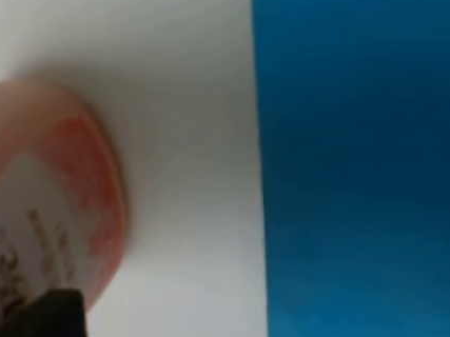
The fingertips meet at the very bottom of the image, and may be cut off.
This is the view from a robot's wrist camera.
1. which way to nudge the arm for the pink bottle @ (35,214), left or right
left
